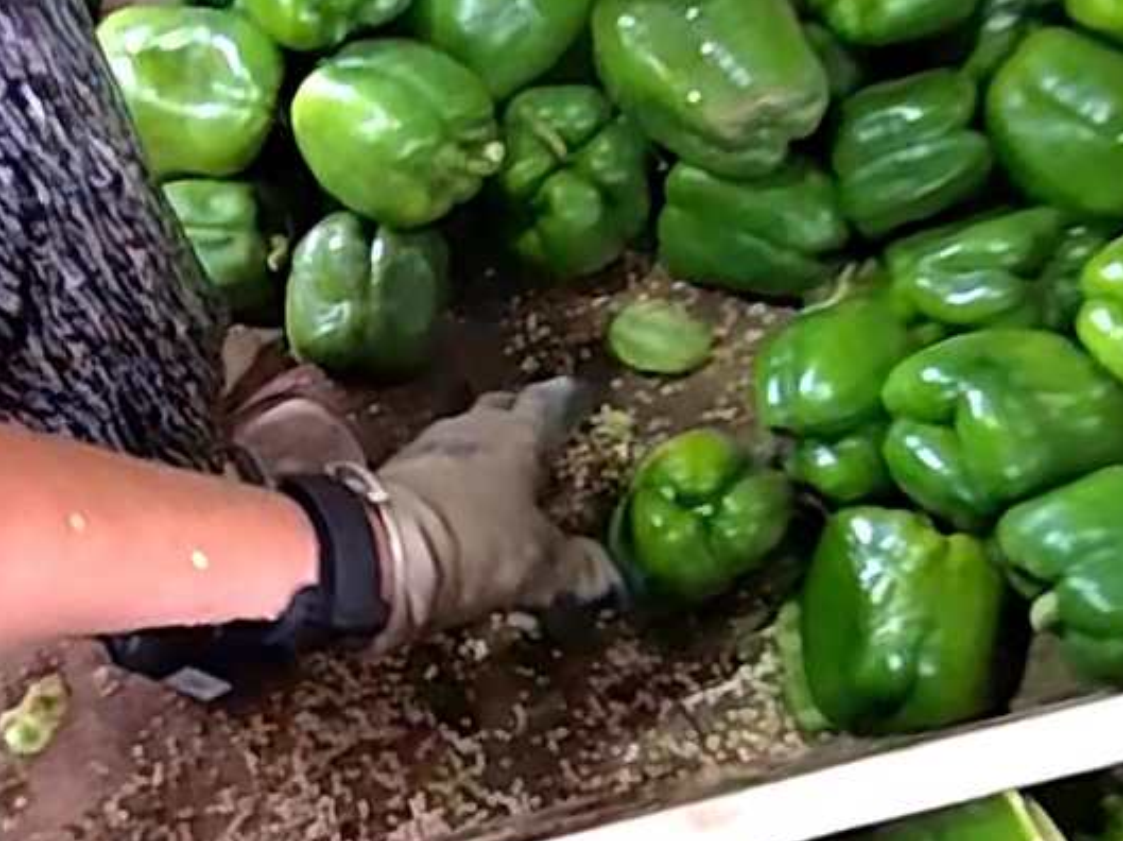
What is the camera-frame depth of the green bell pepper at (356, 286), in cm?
67.4
